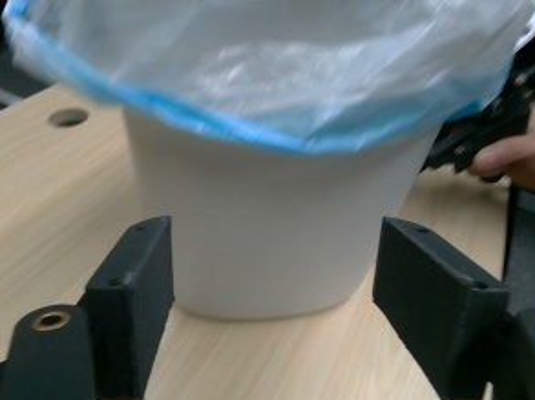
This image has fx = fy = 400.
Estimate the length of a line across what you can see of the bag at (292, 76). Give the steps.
Real size ≈ 20.1 cm
Endpoints: (44, 76), (504, 76)
Apparent size = 504 - 44 = 460 px
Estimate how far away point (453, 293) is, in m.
0.073
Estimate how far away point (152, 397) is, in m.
0.263
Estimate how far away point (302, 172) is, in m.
0.200
